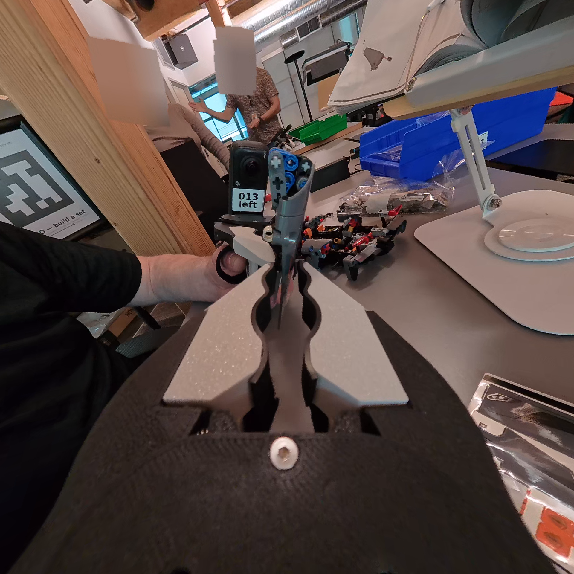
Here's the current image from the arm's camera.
(1) Estimate how far from the lens the spot at pixel (331, 286) is. In mm, please.
Solution: I'd estimate 109 mm.
(2) Estimate how far from the lens the spot at pixel (247, 328) is. In mm, please.
Solution: I'd estimate 86 mm.
(3) Estimate how far from the lens the spot at pixel (37, 216) is. In mm, please.
Solution: I'd estimate 685 mm.
(4) Estimate how far from the lens the spot at pixel (190, 58) is. In mm, please.
Solution: I'd estimate 4871 mm.
(5) Estimate how far from the lens the spot at pixel (317, 260) is. In mm, please.
Solution: I'd estimate 349 mm.
(6) Estimate how far from the lens the spot at pixel (316, 10) is. In mm, please.
Solution: I'd estimate 4975 mm.
(7) Depth estimate for the spot at pixel (521, 128), please. In mm, please.
Solution: The camera is 455 mm from the spot at pixel (521, 128).
(8) how far between the spot at pixel (190, 58) and the spot at pixel (331, 286)
In mm, please.
Solution: Just about 6927 mm.
